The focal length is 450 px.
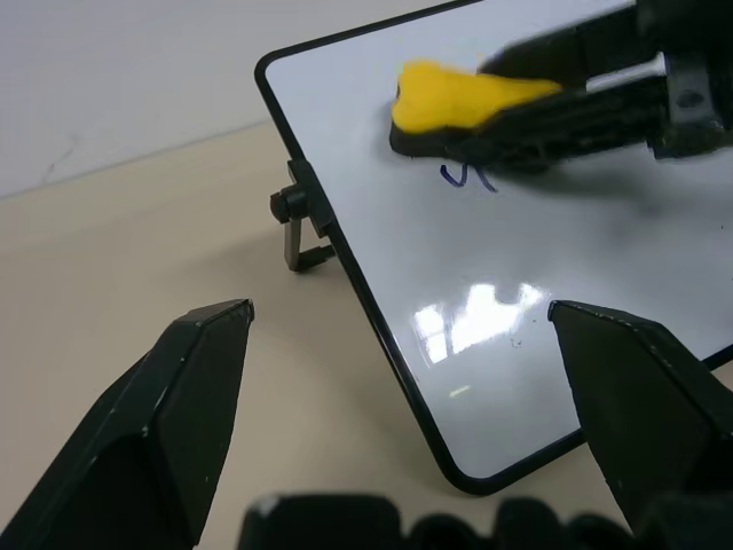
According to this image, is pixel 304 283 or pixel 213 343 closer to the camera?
pixel 213 343

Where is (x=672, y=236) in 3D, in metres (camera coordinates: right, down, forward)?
(0.125, -0.016, 0.183)

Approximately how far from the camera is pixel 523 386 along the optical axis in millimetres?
157

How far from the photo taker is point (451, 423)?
0.151m

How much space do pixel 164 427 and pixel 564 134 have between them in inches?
6.03

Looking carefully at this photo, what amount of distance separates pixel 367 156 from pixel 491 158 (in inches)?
2.00

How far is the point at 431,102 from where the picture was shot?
17.8cm

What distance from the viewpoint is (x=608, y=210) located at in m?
0.186

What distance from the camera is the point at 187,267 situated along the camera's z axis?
309 mm

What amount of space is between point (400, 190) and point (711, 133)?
0.105 m

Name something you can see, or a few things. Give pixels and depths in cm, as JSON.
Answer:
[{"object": "drawings", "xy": [464, 178], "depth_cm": 18.8}, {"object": "eraser", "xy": [459, 96], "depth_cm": 17.8}]

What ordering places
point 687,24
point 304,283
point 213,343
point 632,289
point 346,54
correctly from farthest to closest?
1. point 304,283
2. point 346,54
3. point 632,289
4. point 687,24
5. point 213,343

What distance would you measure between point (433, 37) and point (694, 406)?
7.95 inches

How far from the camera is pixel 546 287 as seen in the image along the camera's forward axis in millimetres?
171

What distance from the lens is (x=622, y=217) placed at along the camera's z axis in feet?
0.607

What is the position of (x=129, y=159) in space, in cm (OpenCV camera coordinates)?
(-23.0, -11.4, 44.0)

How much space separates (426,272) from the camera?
172mm

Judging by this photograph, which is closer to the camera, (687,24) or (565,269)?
(687,24)
